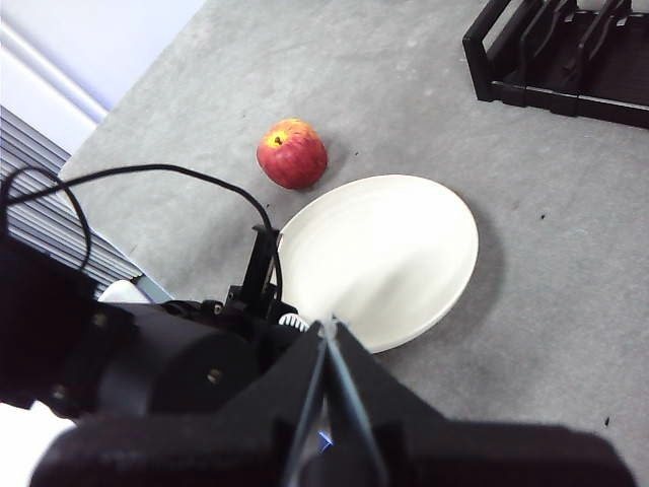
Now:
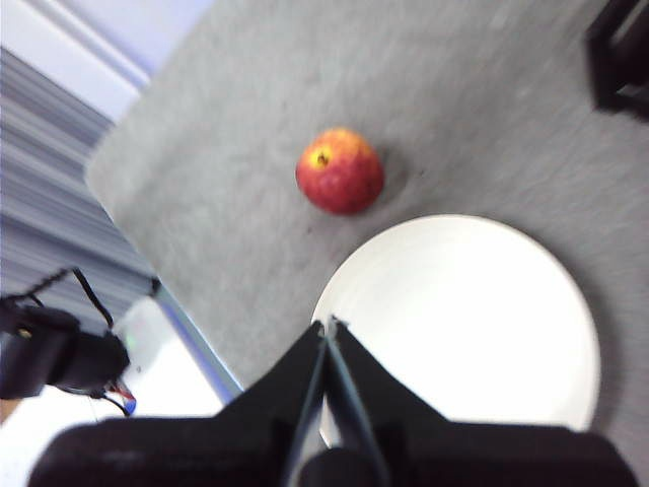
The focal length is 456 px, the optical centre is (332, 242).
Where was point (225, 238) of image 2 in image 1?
[194, 221]
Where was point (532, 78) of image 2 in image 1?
[435, 82]
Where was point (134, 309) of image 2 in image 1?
[111, 290]
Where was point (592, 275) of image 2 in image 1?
[478, 209]
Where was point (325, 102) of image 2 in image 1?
[278, 109]
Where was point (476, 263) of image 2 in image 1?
[398, 212]
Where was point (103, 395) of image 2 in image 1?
hidden
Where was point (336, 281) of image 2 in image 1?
[290, 239]
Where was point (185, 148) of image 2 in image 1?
[154, 154]
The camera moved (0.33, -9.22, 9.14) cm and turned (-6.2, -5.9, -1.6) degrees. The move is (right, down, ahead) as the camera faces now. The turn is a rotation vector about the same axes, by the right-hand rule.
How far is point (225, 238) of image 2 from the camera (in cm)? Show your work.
Match in image 1: (194, 221)
Lens distortion: small
Corrected for the turn = (194, 221) rotated by (6.2, 5.9, 1.6) degrees = (244, 169)
Disparity in y = 169 - 238 = -69 px
Pixels from centre = 169 - 242 = -73 px
Depth = (focal length * move down - pixels from centre * move ahead) / disparity = (456 * (-9.22) - (-73) * 9.14) / (-69) = (-4204.32 - (-667.22)) / (-69) = -3537.1 / (-69) = 51.3 cm
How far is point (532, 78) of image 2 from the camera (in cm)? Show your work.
Match in image 1: (435, 82)
Lens distortion: small
Corrected for the turn = (435, 82) rotated by (6.2, 5.9, 1.6) degrees = (497, 22)
Disparity in y = 22 - 78 = -56 px
Pixels from centre = 22 - 242 = -220 px
Depth = (focal length * move down - pixels from centre * move ahead) / disparity = (456 * (-9.22) - (-220) * 9.14) / (-56) = (-4204.32 - (-2010.8)) / (-56) = -2193.52 / (-56) = 39.2 cm
